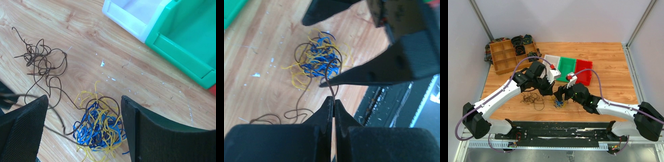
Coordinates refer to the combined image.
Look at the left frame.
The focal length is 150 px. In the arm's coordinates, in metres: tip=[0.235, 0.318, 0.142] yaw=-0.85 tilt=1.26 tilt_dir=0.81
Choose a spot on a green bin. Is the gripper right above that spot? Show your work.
Green bin: at (191, 37)
Going straight down, the gripper lands at: (106, 115)
Offset right in the image: about 0.163 m
Offset up in the image: about 0.132 m
Image right, in the arm's axes = (cos(yaw), sin(yaw)) = (cos(-0.85), sin(-0.85)) = (0.660, -0.751)
Image up, in the arm's axes = (-sin(yaw), cos(yaw)) = (0.751, 0.660)
Move = offset right * image right + offset up * image up = 0.163 * (0.660, -0.751) + 0.132 * (0.751, 0.660) = (0.207, -0.035) m
New position = tip + move = (0.235, 0.318) + (0.207, -0.035) = (0.442, 0.283) m
Length of the move = sqrt(0.207^2 + (-0.035)^2) = 0.210 m
Lined up (within 0.02 m)? 0.210 >= 0.02, so no
